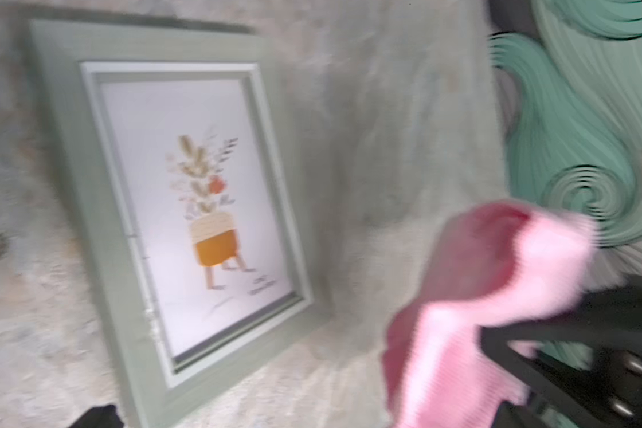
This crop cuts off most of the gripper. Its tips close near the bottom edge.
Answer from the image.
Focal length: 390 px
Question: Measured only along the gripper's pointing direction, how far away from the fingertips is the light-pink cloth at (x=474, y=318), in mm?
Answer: 81 millimeters

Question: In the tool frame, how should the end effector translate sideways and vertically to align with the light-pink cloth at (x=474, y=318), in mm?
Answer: right: 82 millimeters, down: 45 millimeters

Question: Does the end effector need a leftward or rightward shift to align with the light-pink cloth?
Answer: right

